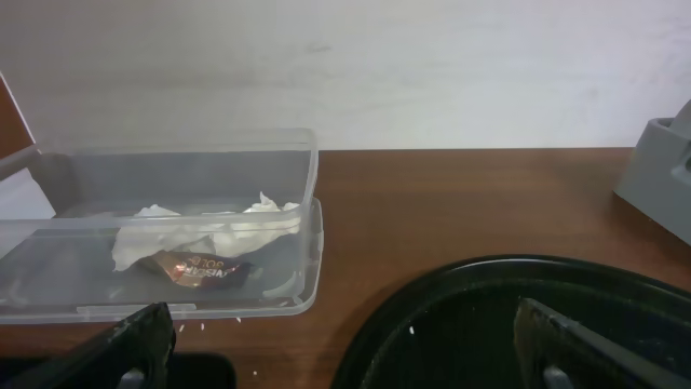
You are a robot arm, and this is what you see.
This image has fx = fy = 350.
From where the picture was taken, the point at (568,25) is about 53.2cm away.
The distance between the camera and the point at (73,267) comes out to 29.9cm.
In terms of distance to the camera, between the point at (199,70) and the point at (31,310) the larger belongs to the point at (199,70).
